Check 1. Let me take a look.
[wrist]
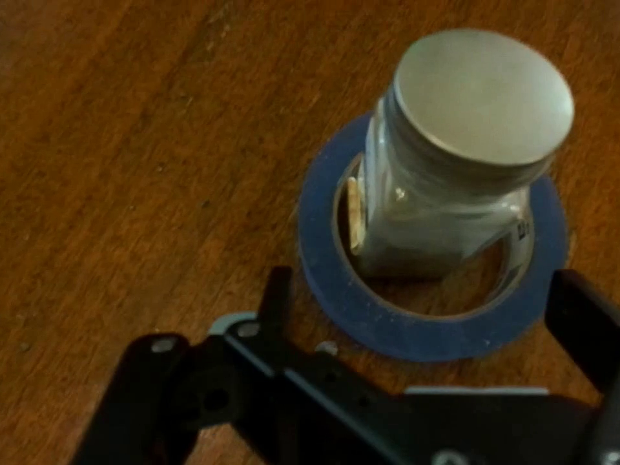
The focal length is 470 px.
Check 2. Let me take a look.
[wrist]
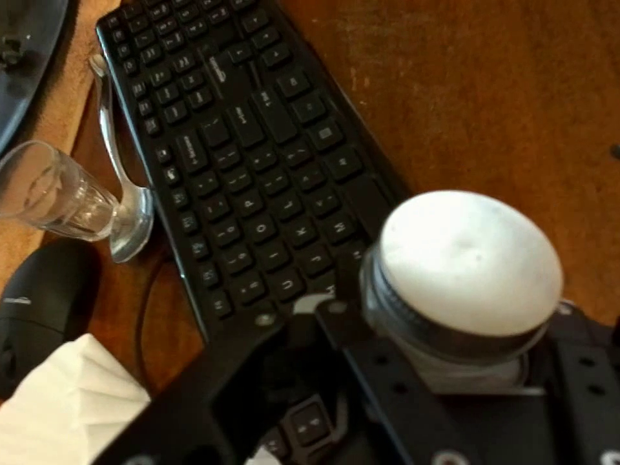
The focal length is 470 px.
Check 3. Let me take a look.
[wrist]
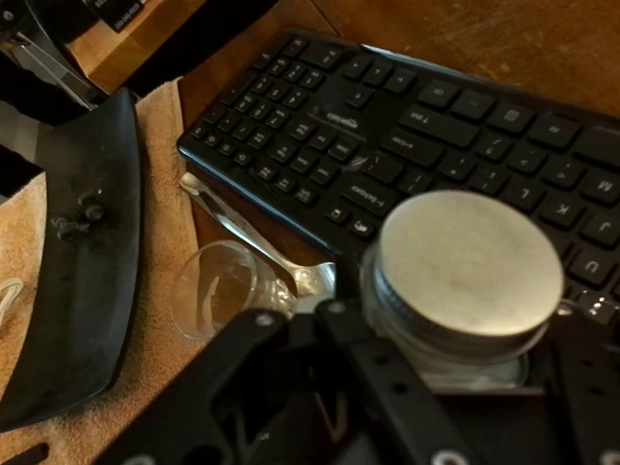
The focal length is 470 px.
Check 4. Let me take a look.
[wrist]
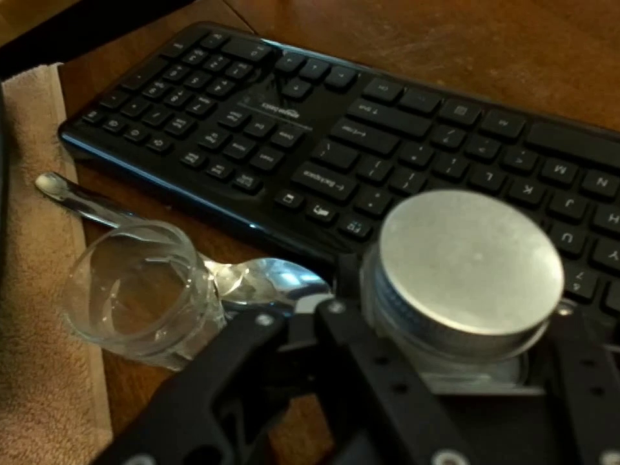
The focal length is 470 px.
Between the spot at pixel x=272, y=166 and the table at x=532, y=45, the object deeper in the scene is the table at x=532, y=45.
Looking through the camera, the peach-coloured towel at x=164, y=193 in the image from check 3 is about 15 inches away.
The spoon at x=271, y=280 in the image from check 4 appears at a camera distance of 9 inches.
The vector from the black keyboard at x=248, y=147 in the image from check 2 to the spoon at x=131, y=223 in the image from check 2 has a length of 4 inches.
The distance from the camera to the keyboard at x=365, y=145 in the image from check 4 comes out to 10 inches.
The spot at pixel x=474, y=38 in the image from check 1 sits 4 inches from the camera.
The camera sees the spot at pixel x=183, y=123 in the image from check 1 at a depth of 9 inches.
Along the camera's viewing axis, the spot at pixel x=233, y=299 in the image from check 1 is 8 inches out.
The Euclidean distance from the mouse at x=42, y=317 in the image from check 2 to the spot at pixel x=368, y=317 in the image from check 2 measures 10 inches.
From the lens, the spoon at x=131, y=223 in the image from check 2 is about 12 inches away.
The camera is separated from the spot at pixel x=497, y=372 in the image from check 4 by 4 inches.
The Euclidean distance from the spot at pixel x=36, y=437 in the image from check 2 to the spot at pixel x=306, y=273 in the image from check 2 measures 6 inches.
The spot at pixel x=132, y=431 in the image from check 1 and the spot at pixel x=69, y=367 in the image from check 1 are 5 inches apart.
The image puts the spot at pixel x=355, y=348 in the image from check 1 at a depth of 8 inches.
